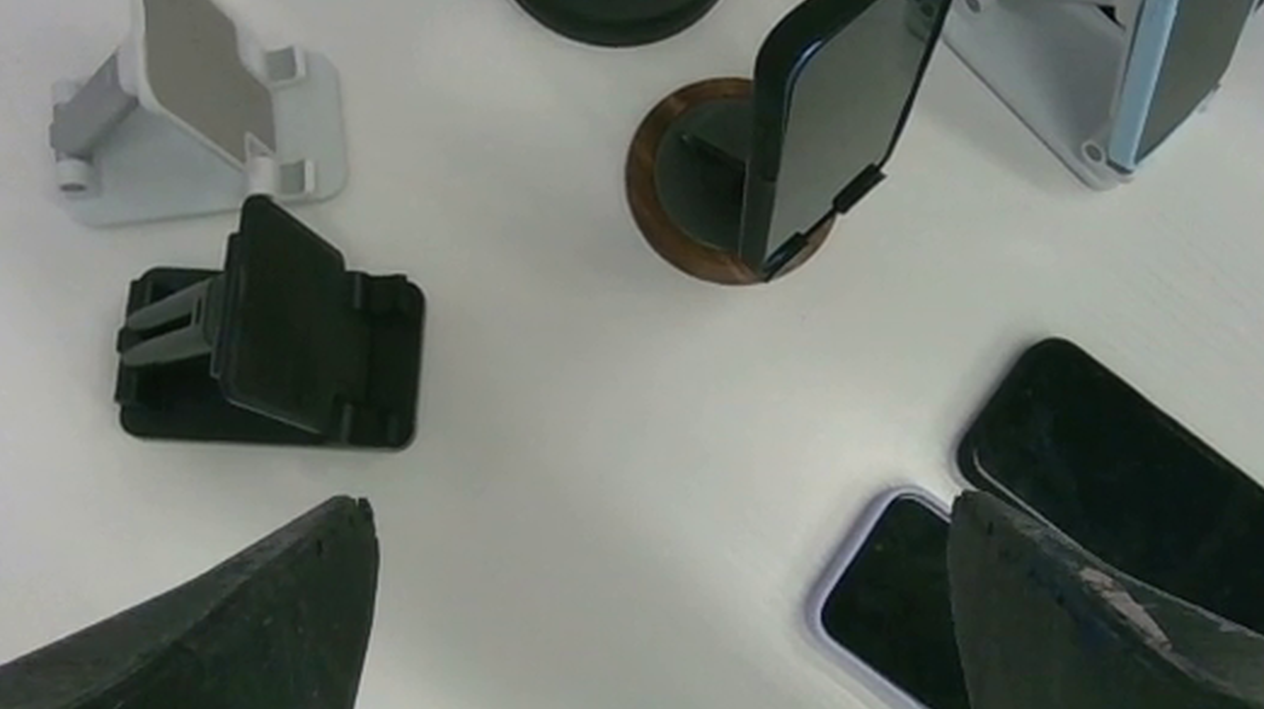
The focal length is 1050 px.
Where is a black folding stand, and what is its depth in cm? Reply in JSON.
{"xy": [272, 325], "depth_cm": 34.1}
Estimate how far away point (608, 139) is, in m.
0.455
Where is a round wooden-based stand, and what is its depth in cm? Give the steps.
Pixel: (688, 187)
Edge pixels: (686, 88), (698, 278)
Apparent size = √((698 − 686)² + (278 − 88)²) = 190 px
Physical size ≈ 8.6 cm
Depth = focal length × physical size ÷ apparent size = 1050 × 8.6 ÷ 190 = 47.5 cm
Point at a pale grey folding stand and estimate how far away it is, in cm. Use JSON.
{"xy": [199, 83], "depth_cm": 37.2}
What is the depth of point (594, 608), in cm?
41.7
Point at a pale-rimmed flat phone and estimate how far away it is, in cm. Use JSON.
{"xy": [904, 603], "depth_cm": 41.7}
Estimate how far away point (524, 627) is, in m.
0.413
